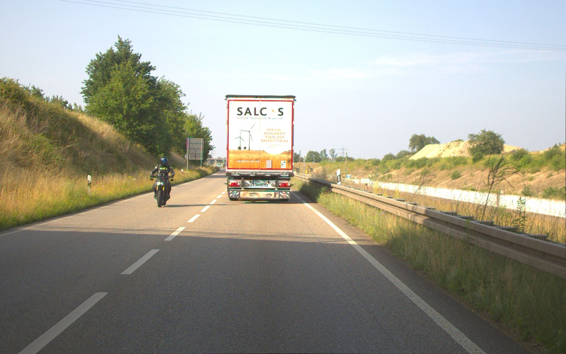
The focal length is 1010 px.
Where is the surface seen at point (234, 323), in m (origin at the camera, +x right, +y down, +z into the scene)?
(-0.45, 1.43, 9.71)

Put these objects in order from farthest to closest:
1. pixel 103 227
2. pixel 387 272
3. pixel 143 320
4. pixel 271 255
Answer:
pixel 103 227
pixel 271 255
pixel 387 272
pixel 143 320

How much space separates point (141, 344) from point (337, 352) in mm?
1657

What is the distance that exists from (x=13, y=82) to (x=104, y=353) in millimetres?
55876

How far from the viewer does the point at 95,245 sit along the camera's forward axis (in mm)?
18637

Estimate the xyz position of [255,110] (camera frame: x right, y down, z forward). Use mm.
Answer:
(-934, -2298, 37083)

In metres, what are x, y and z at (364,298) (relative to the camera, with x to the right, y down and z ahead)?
(0.96, 1.43, 11.66)

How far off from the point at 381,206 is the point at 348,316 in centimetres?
1522

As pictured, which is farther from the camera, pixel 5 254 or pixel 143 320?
pixel 5 254

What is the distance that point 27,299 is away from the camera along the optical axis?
444 inches

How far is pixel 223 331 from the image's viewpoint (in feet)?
30.5

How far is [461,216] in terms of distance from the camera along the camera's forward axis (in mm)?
16220

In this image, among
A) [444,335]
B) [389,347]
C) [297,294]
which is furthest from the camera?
[297,294]

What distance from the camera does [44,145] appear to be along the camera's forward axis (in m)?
46.6

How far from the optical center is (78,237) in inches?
816

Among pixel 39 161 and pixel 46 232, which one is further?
pixel 39 161

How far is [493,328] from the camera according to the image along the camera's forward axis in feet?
31.2

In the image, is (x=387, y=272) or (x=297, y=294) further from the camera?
(x=387, y=272)

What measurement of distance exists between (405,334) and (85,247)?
33.6 feet

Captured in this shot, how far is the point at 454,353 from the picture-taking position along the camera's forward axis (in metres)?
8.36

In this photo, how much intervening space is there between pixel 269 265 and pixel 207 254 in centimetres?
207

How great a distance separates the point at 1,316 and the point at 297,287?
3.95 meters

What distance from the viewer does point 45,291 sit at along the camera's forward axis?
1200 cm
